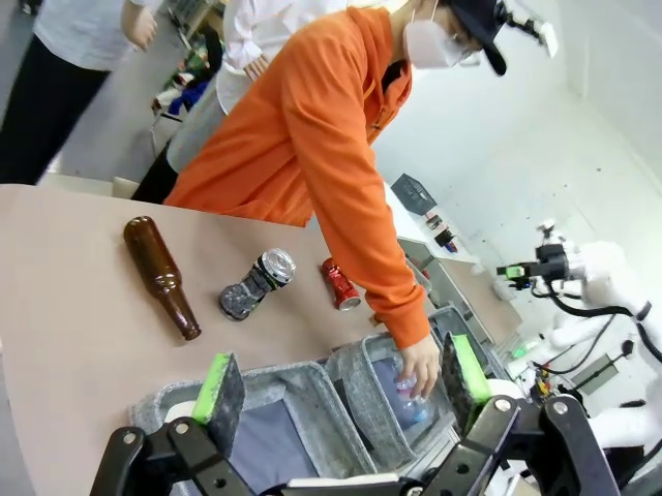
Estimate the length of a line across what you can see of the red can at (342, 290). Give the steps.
Physical size ≈ 12.6 cm
Edge pixels: (330, 257), (350, 308)
Apparent size = √((350 − 330)² + (308 − 257)²) = 55 px
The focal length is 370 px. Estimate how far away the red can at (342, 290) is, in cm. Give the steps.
Distance from the camera = focal length × physical size ÷ apparent size = 370 × 12.6 ÷ 55 = 84.8 cm
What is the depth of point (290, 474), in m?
0.451
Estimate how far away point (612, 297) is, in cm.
71.5
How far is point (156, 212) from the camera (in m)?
0.596
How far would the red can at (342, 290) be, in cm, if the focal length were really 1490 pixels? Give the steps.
Distance from the camera = focal length × physical size ÷ apparent size = 1490 × 12.6 ÷ 55 = 341.3 cm
